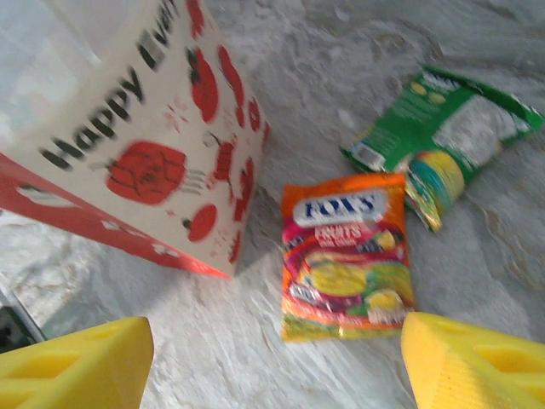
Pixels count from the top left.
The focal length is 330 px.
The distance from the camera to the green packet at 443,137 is 32.1 centimetres.
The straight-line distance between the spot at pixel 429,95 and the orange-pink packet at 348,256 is 19.8 centimetres.
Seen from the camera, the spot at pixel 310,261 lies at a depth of 33.3 centimetres.
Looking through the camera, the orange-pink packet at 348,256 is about 32.2 centimetres away.
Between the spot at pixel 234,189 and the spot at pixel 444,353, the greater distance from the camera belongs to the spot at pixel 234,189.
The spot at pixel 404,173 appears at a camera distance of 32.8 centimetres.
